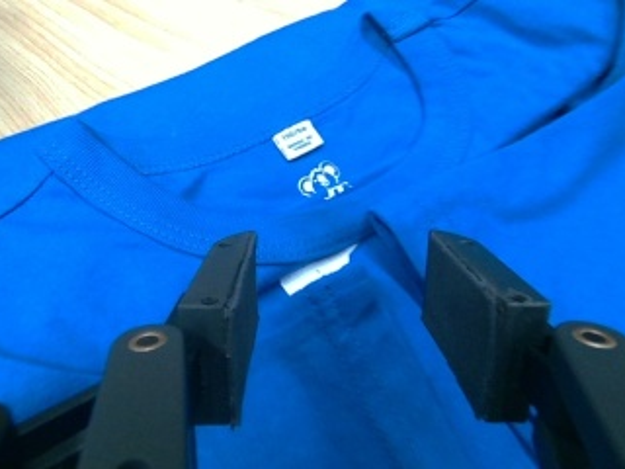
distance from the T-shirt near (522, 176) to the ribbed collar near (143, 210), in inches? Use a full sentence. The straight-line distance between the T-shirt near (522, 176) and the ribbed collar near (143, 210) is 4.9 in.
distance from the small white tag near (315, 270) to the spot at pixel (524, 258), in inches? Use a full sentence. The straight-line distance between the small white tag near (315, 270) and the spot at pixel (524, 258) is 2.7 in.
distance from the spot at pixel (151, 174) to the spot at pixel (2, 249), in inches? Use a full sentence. The straight-line distance between the spot at pixel (151, 174) and the spot at pixel (2, 249) is 1.9 in.
